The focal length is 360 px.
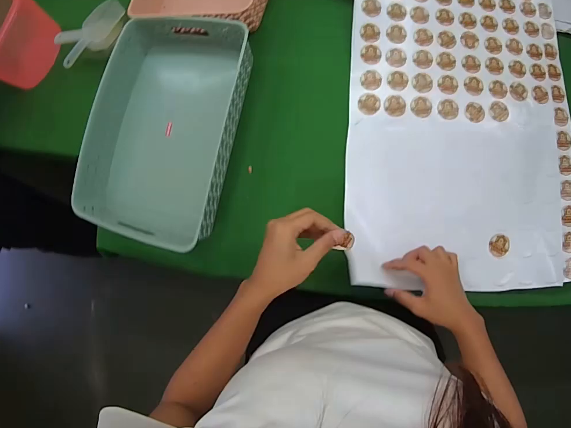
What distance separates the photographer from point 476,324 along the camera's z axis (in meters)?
0.358

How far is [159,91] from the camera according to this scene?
54.7cm

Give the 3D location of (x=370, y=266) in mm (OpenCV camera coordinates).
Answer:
(106, 67, 436)

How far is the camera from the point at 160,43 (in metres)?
0.516

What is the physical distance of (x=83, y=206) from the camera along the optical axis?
1.571ft

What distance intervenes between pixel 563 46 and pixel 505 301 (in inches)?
16.68

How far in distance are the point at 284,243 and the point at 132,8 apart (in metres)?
0.459

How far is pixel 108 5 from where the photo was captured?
20.29 inches

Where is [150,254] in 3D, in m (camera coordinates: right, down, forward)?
(-0.213, 0.066, 0.532)

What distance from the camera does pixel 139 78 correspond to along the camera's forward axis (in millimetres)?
531

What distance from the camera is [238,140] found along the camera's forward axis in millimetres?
507

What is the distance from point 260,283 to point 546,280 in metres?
0.373

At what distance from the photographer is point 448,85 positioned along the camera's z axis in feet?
1.469

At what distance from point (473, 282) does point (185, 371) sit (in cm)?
37.4

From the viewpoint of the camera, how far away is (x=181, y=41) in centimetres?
50.9

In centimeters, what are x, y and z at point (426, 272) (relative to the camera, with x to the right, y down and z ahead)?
(17.1, 7.6, 41.1)
